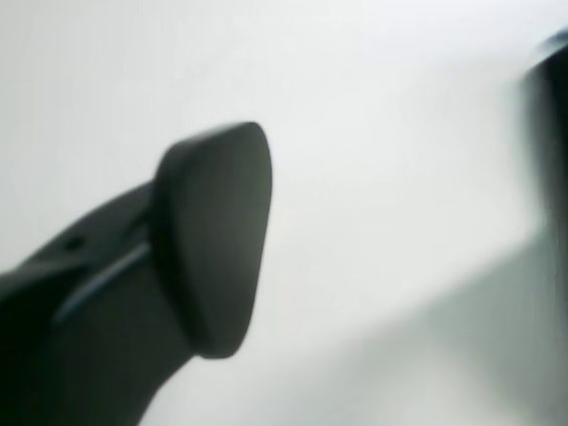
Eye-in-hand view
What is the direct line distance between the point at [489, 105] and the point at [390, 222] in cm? 6.6 centimeters
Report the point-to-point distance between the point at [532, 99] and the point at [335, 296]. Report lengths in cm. 11.6 centimeters
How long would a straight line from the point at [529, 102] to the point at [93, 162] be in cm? 19.1 centimeters
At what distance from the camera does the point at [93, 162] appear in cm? 27.1 centimeters
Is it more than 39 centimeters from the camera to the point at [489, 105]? no
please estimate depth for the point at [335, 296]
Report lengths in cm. 21.5 centimeters
